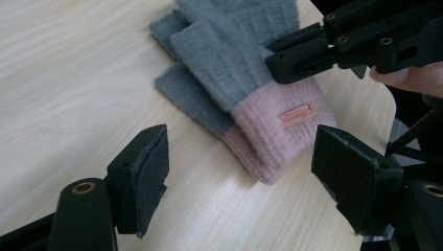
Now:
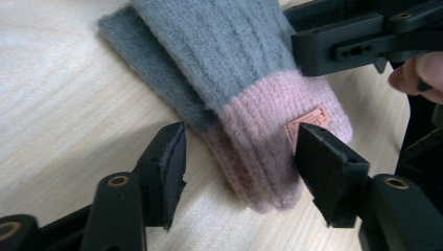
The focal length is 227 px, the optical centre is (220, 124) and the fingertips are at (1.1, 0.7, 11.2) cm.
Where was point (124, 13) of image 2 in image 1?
[170, 73]
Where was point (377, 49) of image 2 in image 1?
[327, 64]
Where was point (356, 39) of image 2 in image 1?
[311, 58]
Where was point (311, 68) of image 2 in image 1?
[284, 80]
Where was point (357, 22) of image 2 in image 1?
[310, 47]
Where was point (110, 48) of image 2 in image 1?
[162, 95]
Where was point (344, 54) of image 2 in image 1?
[304, 70]
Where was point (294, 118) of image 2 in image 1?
[285, 111]
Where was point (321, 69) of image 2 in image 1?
[290, 80]
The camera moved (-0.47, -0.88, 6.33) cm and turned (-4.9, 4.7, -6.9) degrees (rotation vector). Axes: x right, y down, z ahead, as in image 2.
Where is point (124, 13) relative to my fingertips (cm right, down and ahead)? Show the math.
In image 1: (170, 73)
Lens distortion: small
With the camera's turn undone = (170, 73) rotated by (4.9, -4.7, 6.9) degrees = (157, 44)
Disparity in x = 157 - 124 = 33 px
Pixels from centre = 157 - 220 = -63 px
Depth = (focal length * move right - pixels from centre * move ahead) / disparity = (227 * (-0.47) - (-63) * 6.33) / 33 = (-106.69 - (-398.79)) / 33 = 292.1 / 33 = 8.9 cm
Right of the camera = (x - centre x) * depth / focal length = (124 - 220) * 8.9 / 227 = -3.8 cm
Down from the camera = (y - centre y) * depth / focal length = (13 - 124) * 8.9 / 227 = -4.4 cm
Offset = (right, down, depth) - fingertips = (-3.8, -4.4, 8.9) - (1.1, 0.7, 11.2) = (-4.9, -5.1, -2.3) cm
Between the fingers? no
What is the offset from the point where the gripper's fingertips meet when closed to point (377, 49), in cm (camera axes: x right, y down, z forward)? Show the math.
In image 1: (327, 64)
Lens distortion: small
With the camera's turn undone = (327, 64) rotated by (4.9, -4.7, 6.9) degrees = (315, 58)
Disparity in x = 315 - 377 = -62 px
Pixels from centre = 315 - 220 = 95 px
Depth = (focal length * move right - pixels from centre * move ahead) / disparity = (227 * (-0.47) - 95 * 6.33) / (-62) = (-106.69 - 601.35) / (-62) = -708.04 / (-62) = 11.4 cm
Right of the camera = (x - centre x) * depth / focal length = (377 - 220) * 11.4 / 227 = 7.9 cm
Down from the camera = (y - centre y) * depth / focal length = (49 - 124) * 11.4 / 227 = -3.8 cm
Offset = (right, down, depth) - fingertips = (7.9, -3.8, 11.4) - (1.1, 0.7, 11.2) = (6.8, -4.5, 0.2) cm
Between the fingers? no
